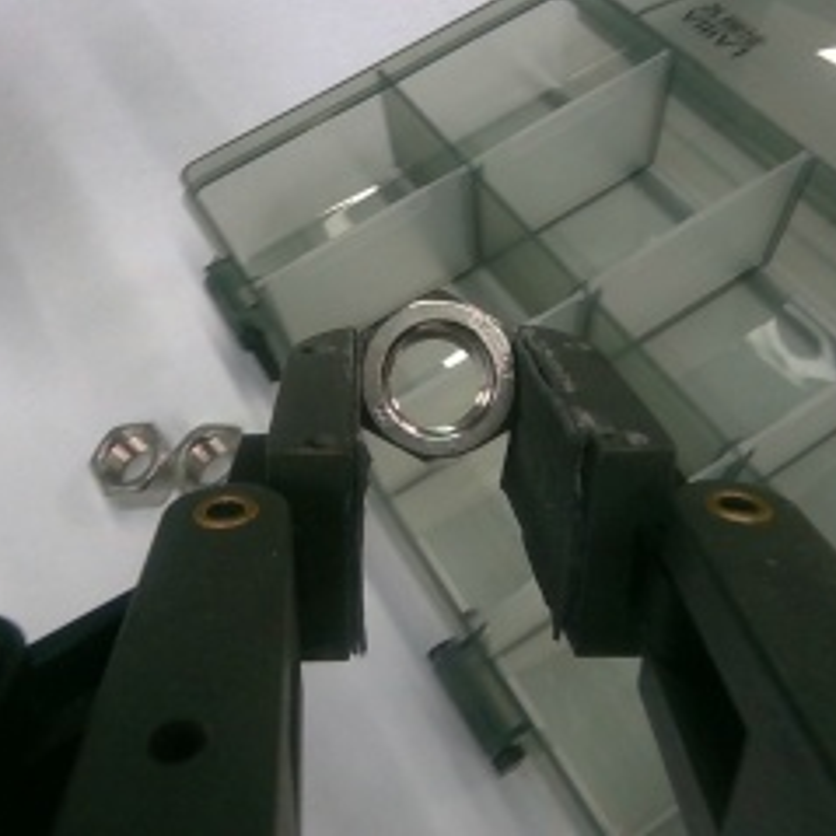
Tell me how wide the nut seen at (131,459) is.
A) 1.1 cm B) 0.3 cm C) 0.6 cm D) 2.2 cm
D
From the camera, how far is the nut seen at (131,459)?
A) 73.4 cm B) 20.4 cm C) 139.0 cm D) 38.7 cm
B
